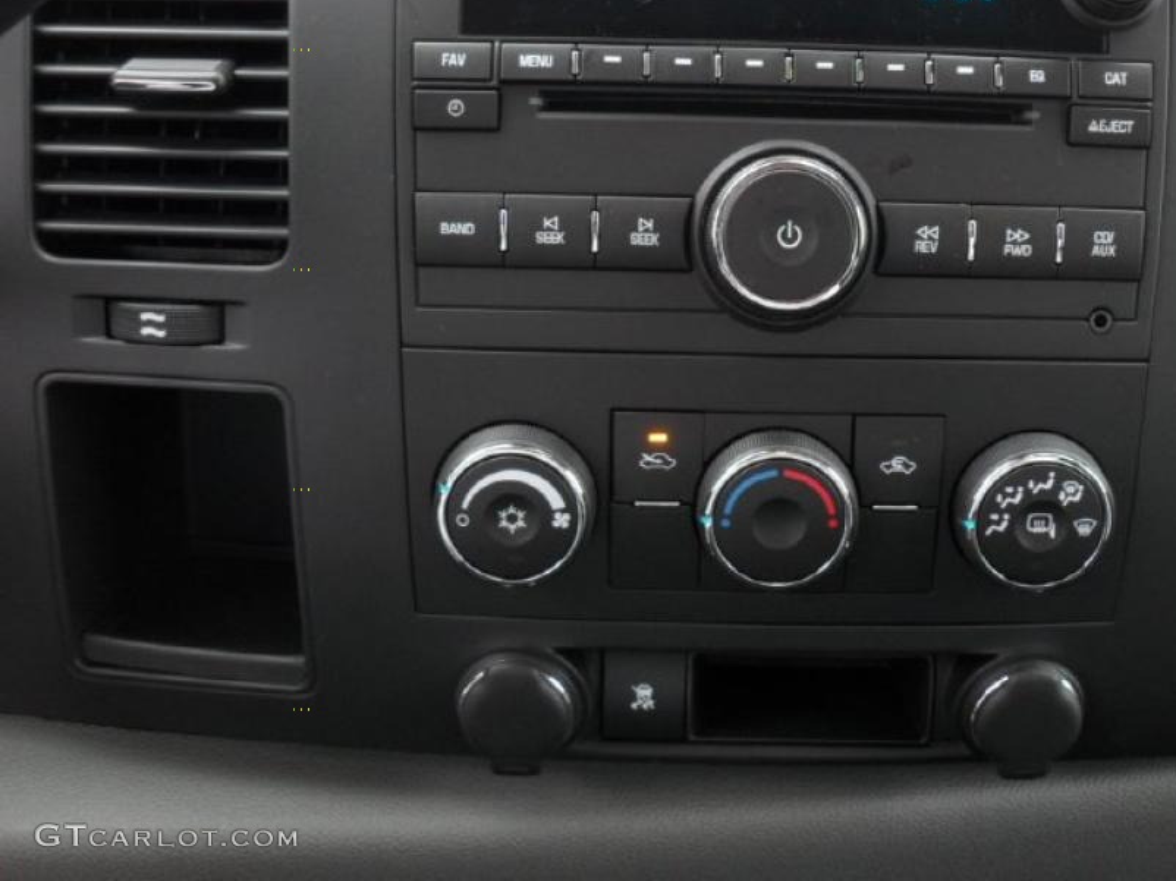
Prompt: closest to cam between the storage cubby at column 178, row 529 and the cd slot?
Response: Going with the cd slot.

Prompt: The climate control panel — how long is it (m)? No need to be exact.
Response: Roughly 0.26 metres.

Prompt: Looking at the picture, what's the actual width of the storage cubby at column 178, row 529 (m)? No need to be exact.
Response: Approximately 0.10 metres.

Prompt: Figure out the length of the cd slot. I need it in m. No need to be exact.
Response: 0.18 metres, roughly.

